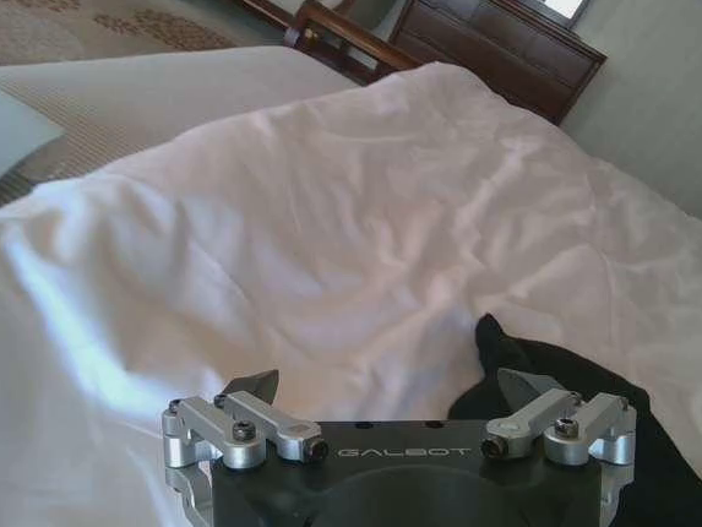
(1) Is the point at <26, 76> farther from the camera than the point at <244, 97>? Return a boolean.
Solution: False
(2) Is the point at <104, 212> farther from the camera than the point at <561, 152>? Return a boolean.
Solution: False
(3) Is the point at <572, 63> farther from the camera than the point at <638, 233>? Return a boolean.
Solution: True
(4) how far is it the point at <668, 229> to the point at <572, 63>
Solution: Approximately 193.7 centimeters.
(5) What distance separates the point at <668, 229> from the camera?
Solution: Approximately 101.6 centimeters.
